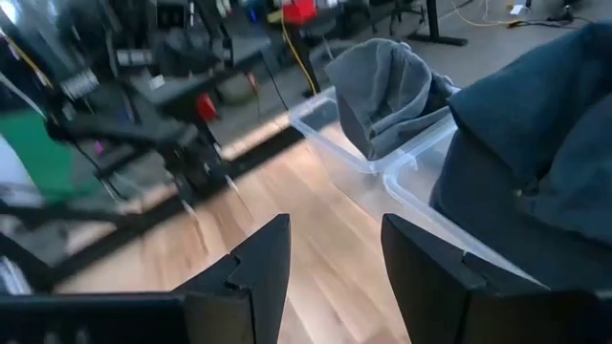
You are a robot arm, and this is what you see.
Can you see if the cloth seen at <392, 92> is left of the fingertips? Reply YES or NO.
NO
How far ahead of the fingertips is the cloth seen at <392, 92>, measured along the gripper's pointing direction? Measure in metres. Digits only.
0.381
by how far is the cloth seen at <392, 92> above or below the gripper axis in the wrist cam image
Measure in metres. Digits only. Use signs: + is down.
-0.005
